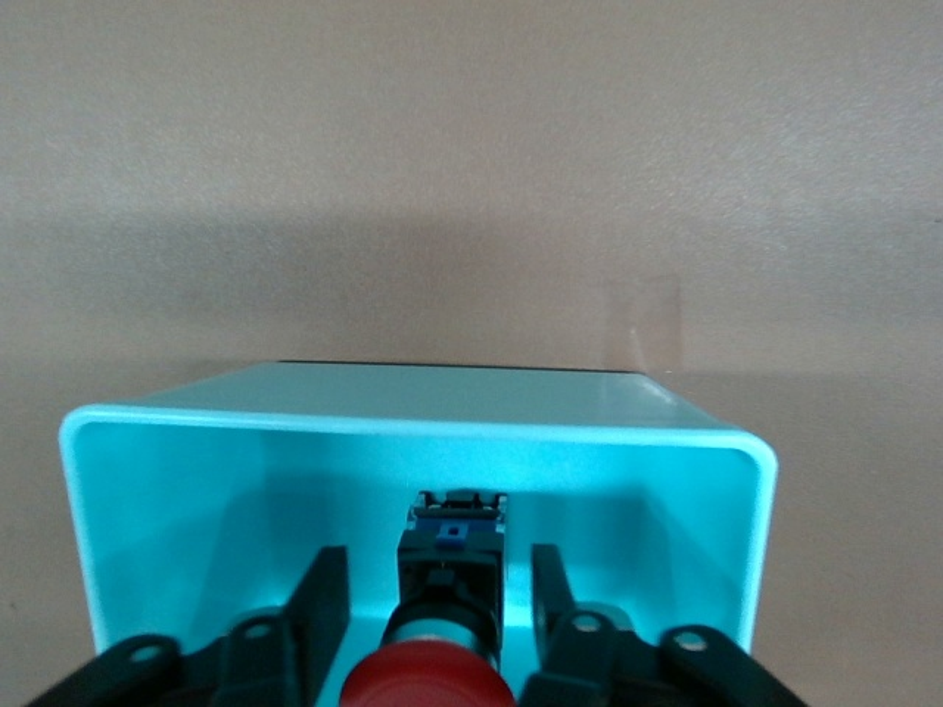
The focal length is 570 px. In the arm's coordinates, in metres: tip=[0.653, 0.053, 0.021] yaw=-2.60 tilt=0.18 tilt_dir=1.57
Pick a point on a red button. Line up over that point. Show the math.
Red button: at (414, 673)
Going straight down, the gripper lands at: (453, 522)
Offset right in the image ~ 0.003 m
Offset up in the image ~ 0.013 m, after correcting for the viewing angle (in raw pixels, the point is below the landing spot)
Image right, in the arm's axes = (cos(yaw), sin(yaw)) = (cos(-2.60), sin(-2.60)) = (-0.857, -0.516)
Image up, in the arm's axes = (-sin(yaw), cos(yaw)) = (0.516, -0.857)
Move = offset right * image right + offset up * image up = 0.003 * (-0.857, -0.516) + 0.013 * (0.516, -0.857) = (0.004, -0.013) m
New position = tip + move = (0.653, 0.053) + (0.004, -0.013) = (0.657, 0.040) m
Length of the move = sqrt(0.004**2 + (-0.013)**2) = 0.014 m
Lined up already (within 0.02 m)? 0.014 < 0.02, so yes
